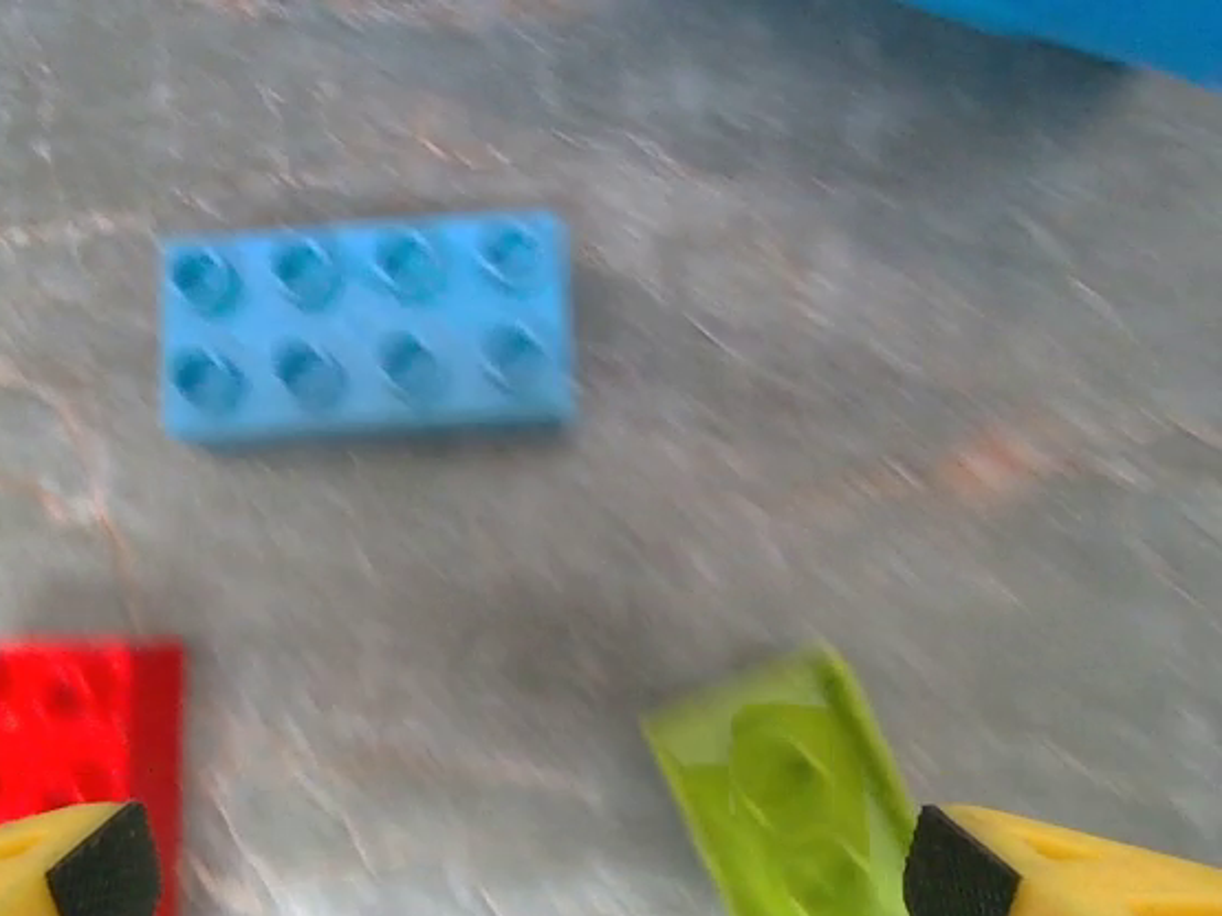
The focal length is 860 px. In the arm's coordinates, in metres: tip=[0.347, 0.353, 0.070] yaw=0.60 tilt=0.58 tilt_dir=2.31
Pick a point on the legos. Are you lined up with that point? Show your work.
Legos: pixel (368, 329)
Going straight down, the gripper lands at: (555, 769)
Gap right in the picture: about -0.027 m
Gap up in the picture: about 0.070 m
Picture right, in the arm's axes = (cos(yaw), sin(yaw)) = (cos(0.60), sin(0.60)) = (0.825, 0.565)
Picture up, in the arm's axes = (-sin(yaw), cos(yaw)) = (-0.565, 0.825)
Move = gap right * picture right + gap up * picture up = -0.027 * (0.825, 0.565) + 0.070 * (-0.565, 0.825) = (-0.062, 0.042) m
Target = tip + move = (0.347, 0.353) + (-0.062, 0.042) = (0.285, 0.395) m
Length of the move = sqrt((-0.062)^2 + 0.042^2) = 0.075 m
Lined up (within 0.02 m)? 0.075 >= 0.02, so no
